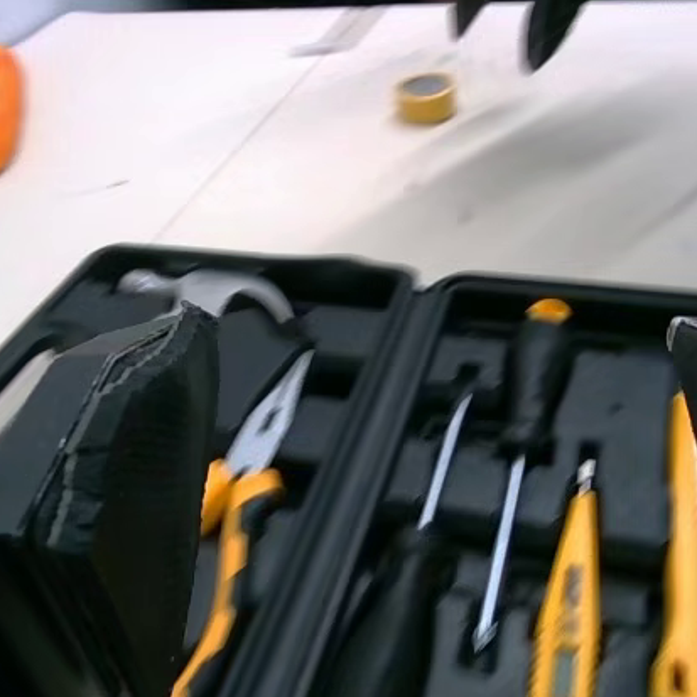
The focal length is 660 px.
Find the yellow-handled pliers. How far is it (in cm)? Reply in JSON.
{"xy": [243, 485], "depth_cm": 23.3}
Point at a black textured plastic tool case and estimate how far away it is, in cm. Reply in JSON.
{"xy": [397, 350], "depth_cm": 27.3}
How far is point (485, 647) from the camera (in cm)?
19.8
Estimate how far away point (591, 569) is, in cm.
20.9
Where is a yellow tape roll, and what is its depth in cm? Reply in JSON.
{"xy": [424, 97], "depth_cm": 46.9}
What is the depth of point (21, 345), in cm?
31.8
